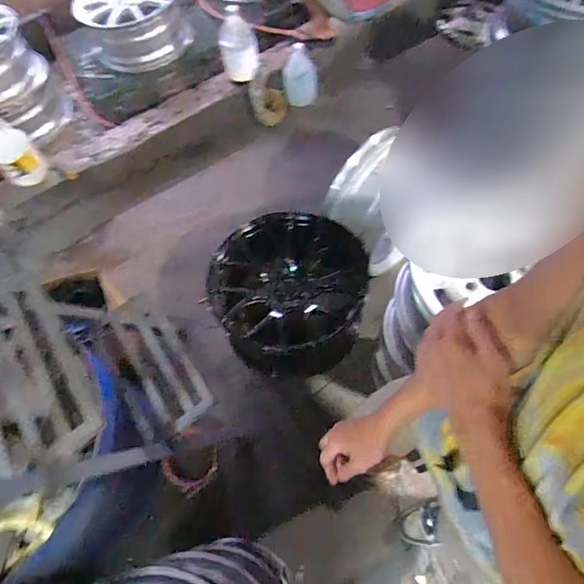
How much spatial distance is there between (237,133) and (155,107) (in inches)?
15.00

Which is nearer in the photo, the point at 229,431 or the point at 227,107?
the point at 229,431

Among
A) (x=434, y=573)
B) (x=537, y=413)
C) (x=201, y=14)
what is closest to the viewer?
(x=537, y=413)

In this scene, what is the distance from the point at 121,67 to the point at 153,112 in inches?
7.93

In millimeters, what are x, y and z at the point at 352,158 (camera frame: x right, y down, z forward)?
(196, -434, 1344)

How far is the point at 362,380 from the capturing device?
1400 millimetres

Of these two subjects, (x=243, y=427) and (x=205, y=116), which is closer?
(x=243, y=427)

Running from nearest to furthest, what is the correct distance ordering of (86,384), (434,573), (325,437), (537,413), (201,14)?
(537,413) < (325,437) < (86,384) < (434,573) < (201,14)

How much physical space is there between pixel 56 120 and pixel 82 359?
116.9 centimetres

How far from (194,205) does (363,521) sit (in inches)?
56.64

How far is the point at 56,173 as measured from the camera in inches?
63.11

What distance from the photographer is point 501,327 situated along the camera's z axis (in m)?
0.431

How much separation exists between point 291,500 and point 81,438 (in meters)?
0.774

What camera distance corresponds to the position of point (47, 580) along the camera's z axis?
3.417ft

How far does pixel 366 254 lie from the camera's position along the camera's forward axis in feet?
4.644

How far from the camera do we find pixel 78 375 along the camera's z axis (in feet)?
3.333

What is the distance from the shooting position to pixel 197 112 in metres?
1.774

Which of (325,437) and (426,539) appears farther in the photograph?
(426,539)

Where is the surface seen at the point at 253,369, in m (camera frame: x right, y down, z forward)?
(-0.130, 0.263, 1.409)

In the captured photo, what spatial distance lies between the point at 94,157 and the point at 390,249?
1243 millimetres

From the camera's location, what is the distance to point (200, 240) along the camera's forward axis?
1.695 m

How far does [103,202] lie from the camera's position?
1814 millimetres

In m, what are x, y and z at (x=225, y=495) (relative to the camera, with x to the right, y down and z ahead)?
(-0.208, 0.638, 1.293)
